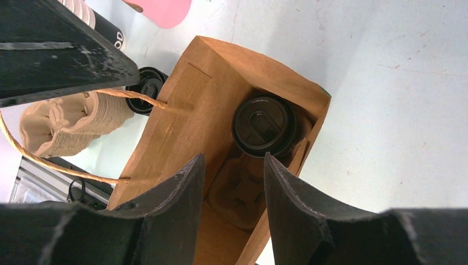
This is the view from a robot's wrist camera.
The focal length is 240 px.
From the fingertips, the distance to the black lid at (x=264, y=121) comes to 0.158 meters.
